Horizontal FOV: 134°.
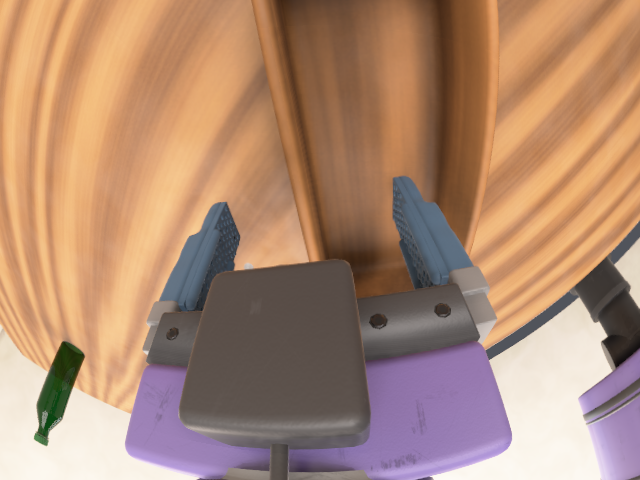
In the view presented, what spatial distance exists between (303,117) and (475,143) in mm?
87

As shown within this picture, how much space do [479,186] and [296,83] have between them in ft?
0.333

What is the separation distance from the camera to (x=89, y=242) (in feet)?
0.637

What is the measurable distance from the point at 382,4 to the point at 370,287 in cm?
18.1

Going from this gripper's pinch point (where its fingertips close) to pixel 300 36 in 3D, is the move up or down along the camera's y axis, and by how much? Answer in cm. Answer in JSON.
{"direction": "up", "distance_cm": 8.2}

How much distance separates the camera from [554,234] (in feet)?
0.660

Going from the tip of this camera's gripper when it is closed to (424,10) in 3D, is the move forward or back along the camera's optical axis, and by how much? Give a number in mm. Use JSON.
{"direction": "back", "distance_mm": 60}

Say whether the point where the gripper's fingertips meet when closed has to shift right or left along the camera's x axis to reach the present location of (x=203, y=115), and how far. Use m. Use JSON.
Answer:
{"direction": "left", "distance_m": 0.062}

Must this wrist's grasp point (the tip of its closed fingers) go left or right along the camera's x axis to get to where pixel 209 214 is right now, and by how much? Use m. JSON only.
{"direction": "left", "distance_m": 0.056}

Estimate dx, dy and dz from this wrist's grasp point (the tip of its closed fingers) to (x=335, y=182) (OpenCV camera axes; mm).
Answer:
(15, -17, 7)

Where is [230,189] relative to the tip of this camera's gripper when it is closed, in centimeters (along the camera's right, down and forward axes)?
(-5.3, -1.5, 1.3)

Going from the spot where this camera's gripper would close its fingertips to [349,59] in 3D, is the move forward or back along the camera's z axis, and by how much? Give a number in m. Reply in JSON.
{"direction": "back", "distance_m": 0.040}

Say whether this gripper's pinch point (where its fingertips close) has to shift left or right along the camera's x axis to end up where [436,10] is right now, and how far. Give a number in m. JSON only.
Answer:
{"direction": "right", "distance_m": 0.064}

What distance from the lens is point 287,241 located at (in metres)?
0.199

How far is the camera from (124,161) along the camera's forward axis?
0.150m

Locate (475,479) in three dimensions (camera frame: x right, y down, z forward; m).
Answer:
(1.537, 2.368, 1.641)

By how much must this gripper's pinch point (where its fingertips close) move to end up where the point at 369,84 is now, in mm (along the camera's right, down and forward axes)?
(31, -63, -31)

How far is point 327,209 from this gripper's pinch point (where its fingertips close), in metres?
0.021

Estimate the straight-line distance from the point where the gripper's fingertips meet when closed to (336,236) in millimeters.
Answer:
41

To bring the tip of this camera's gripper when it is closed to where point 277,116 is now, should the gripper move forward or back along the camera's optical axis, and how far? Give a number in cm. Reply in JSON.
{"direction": "back", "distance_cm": 6.6}
